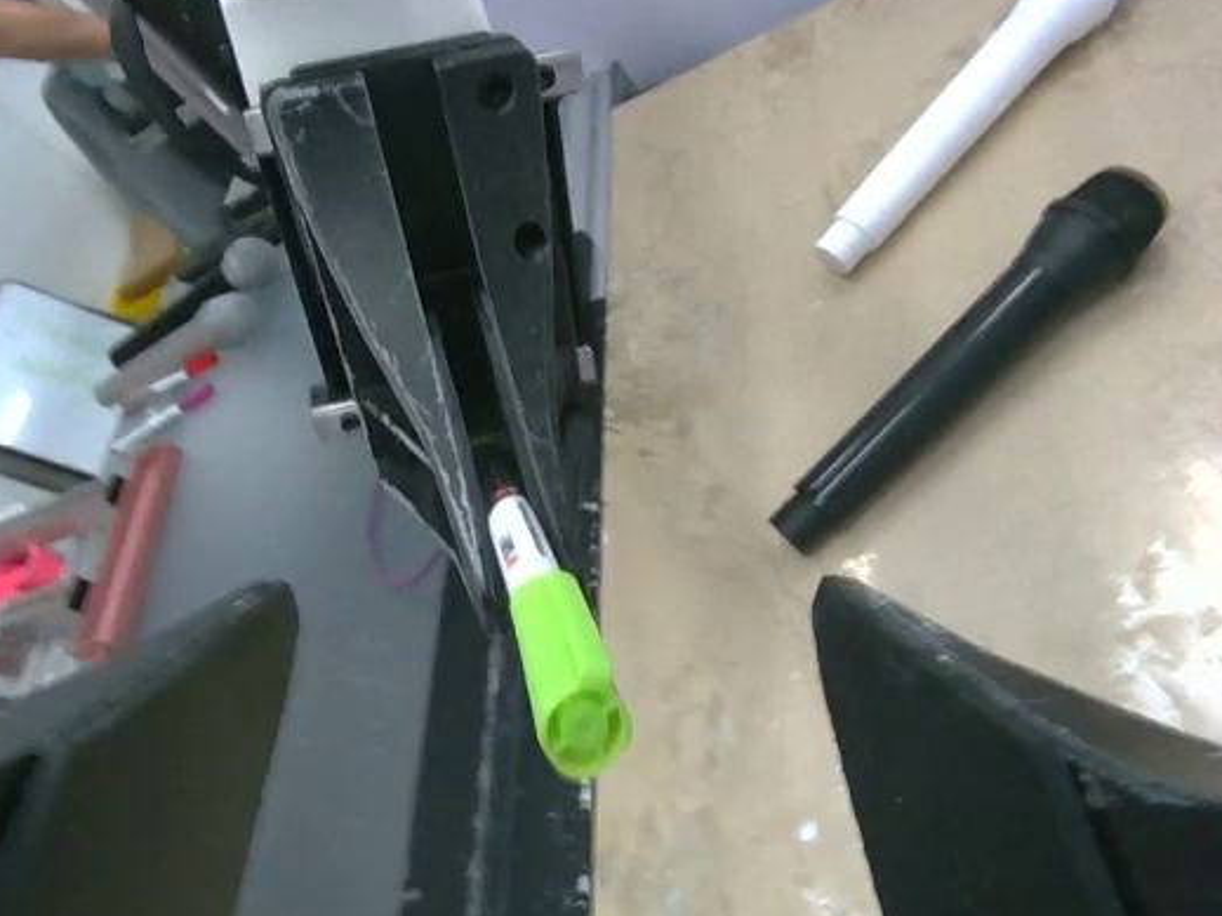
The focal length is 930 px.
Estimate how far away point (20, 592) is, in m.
0.897
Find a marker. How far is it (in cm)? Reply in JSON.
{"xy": [582, 721], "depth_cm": 11.6}
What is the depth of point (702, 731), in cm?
44.9
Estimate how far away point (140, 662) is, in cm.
10.5
